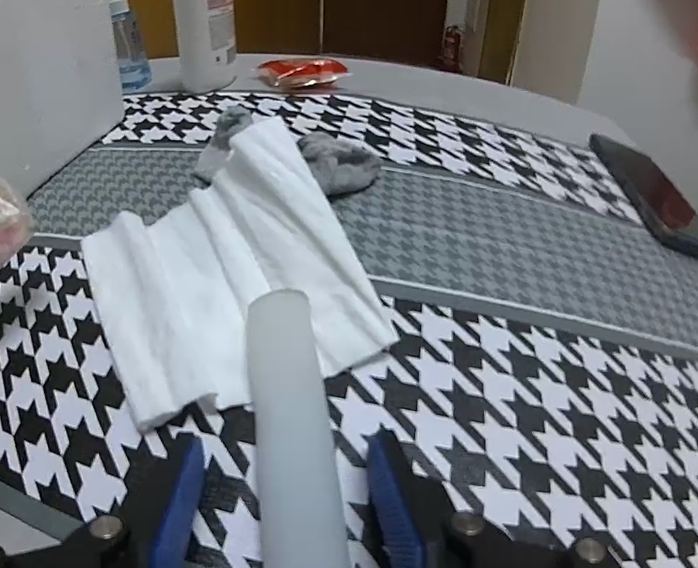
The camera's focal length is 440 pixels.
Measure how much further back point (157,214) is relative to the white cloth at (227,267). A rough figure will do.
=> 4 centimetres
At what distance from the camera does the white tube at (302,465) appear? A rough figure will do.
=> 11 centimetres
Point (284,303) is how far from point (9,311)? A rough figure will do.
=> 13 centimetres
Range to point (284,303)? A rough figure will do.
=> 15 centimetres
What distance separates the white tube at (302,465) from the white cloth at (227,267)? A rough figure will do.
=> 9 centimetres
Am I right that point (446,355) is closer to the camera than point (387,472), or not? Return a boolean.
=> False
